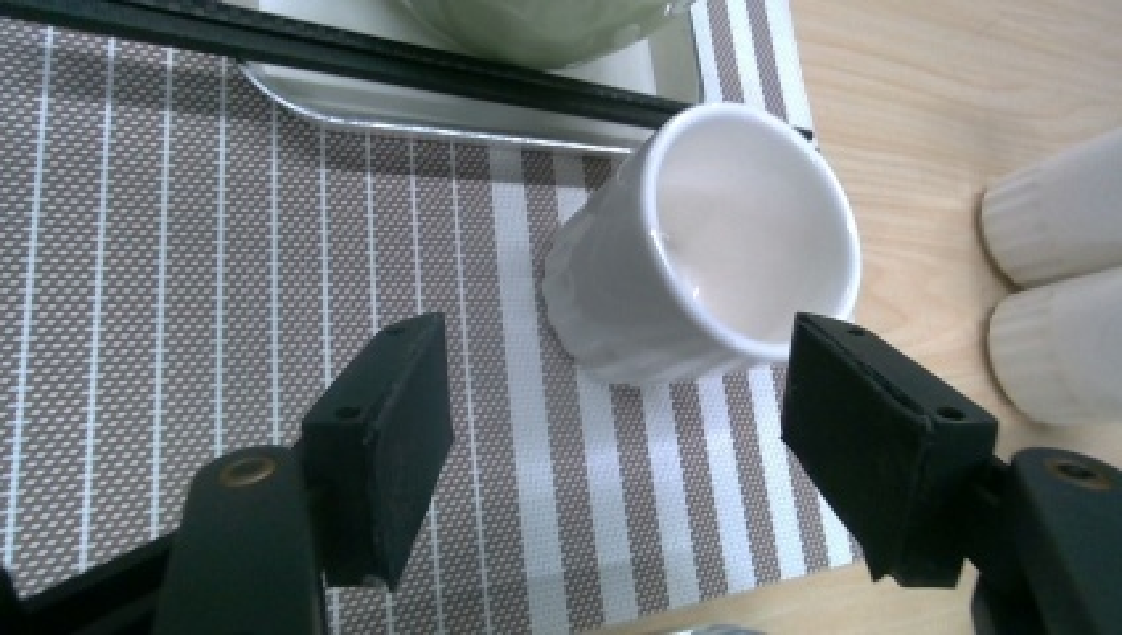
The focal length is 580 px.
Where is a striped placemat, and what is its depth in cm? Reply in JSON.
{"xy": [228, 234], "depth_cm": 15.2}
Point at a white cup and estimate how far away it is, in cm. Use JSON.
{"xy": [707, 247], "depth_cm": 18.5}
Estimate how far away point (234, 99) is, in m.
0.159
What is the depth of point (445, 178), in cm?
17.9
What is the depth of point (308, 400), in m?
0.151
